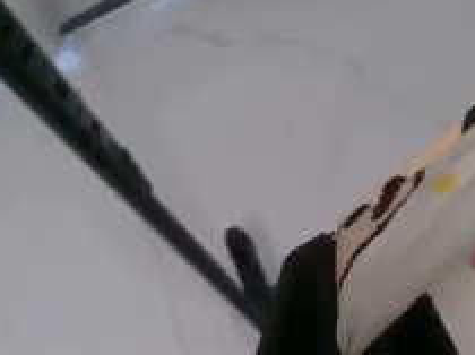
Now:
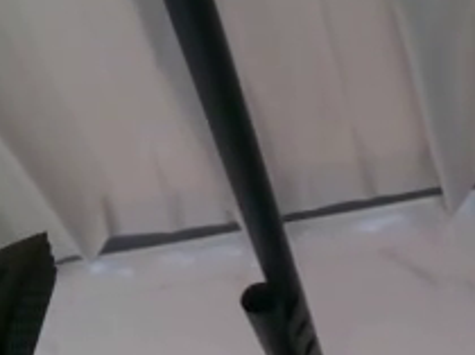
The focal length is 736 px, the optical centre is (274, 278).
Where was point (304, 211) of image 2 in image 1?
[84, 12]
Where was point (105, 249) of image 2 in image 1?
out of view
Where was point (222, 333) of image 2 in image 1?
[42, 153]
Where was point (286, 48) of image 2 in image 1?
out of view
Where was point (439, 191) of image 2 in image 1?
out of view
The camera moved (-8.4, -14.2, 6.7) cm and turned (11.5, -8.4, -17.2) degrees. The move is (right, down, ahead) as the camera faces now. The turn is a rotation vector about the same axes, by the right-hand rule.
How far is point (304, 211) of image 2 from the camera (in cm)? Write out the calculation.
Match in image 1: (84, 12)
Lens distortion: small
With the camera's turn undone = (84, 12) rotated by (-11.5, 8.4, 17.2) degrees = (261, 146)
Shift in y = 146 - 211 = -65 px
Pixels from centre = 146 - 278 = -132 px
Depth = (focal length * move down - pixels from centre * move ahead) / shift = (736 * (-14.2) - (-132) * 6.7) / (-65) = (-10451.2 - (-884.4)) / (-65) = -9566.8 / (-65) = 147.2 cm
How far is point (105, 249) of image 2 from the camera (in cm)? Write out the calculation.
Match in image 1: out of view, so can't triangulate
Estimated depth ~ 152.5 cm
